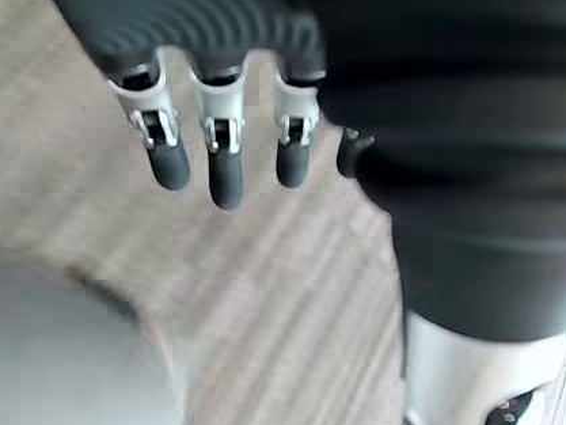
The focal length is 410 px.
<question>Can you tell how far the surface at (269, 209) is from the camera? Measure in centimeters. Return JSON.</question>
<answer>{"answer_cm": 74.3}</answer>
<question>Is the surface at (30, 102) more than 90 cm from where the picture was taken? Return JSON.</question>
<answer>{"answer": false}</answer>
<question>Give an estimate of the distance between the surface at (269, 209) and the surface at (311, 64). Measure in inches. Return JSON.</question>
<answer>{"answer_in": 24.5}</answer>
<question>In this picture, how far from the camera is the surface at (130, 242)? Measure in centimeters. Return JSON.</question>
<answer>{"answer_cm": 59.3}</answer>
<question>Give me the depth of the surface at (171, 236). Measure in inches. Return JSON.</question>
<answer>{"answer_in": 24.8}</answer>
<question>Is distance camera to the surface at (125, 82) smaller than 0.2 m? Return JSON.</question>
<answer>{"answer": true}</answer>
